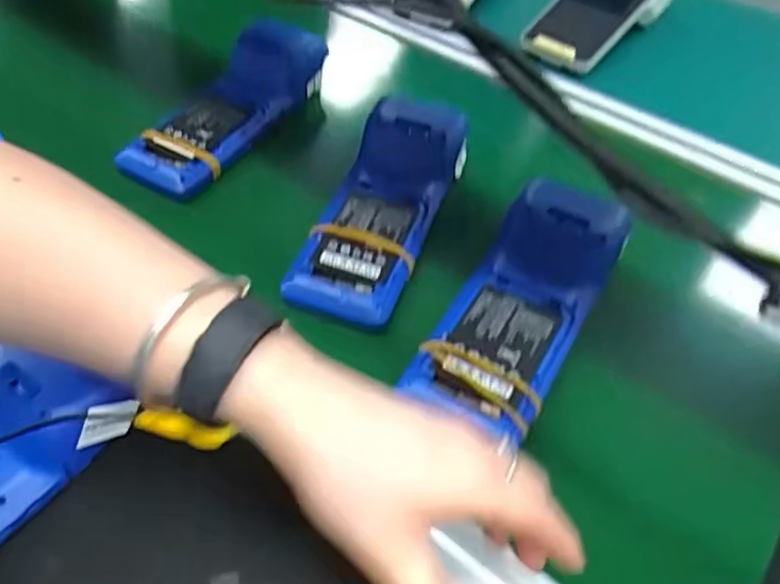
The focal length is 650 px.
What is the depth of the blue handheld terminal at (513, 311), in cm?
44.7
